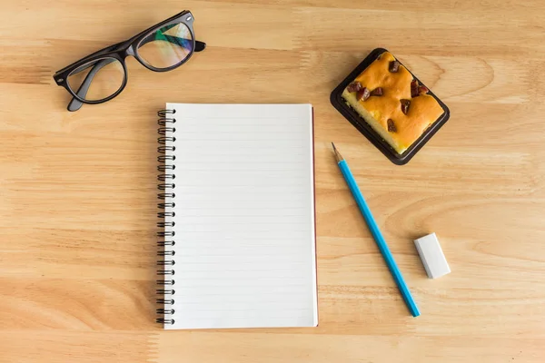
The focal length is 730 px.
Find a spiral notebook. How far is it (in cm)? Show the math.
Position in the image: (237, 216)
Opposite edges: (235, 105), (239, 327)
Size in pixels = √((239 - 235)² + (327 - 105)²) = 222 px
True size ≈ 20.6 cm
Depth = focal length · true size / size in pixels = 730 · 20.6 / 222 = 67.7 cm
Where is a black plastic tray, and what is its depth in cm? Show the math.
Position in the image: (367, 126)
Opposite edges: (341, 82), (423, 145)
Size in pixels = √((423 - 341)² + (145 - 82)²) = 103 px
True size ≈ 9.9 cm
Depth = focal length · true size / size in pixels = 730 · 9.9 / 103 = 70.2 cm
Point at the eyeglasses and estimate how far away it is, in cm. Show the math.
Position in the image: (113, 66)
Opposite edges: (67, 90), (193, 30)
Size in pixels = √((193 - 67)² + (90 - 30)²) = 140 px
True size ≈ 13.1 cm
Depth = focal length · true size / size in pixels = 730 · 13.1 / 140 = 68.3 cm
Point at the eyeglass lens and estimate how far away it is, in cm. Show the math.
Position in the image: (166, 46)
Opposite edges: (140, 57), (192, 35)
Size in pixels = √((192 - 140)² + (57 - 35)²) = 56 px
True size ≈ 5.3 cm
Depth = focal length · true size / size in pixels = 730 · 5.3 / 56 = 69.1 cm
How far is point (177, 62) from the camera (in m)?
0.690
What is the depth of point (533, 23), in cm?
71.7
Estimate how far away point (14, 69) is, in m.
0.687
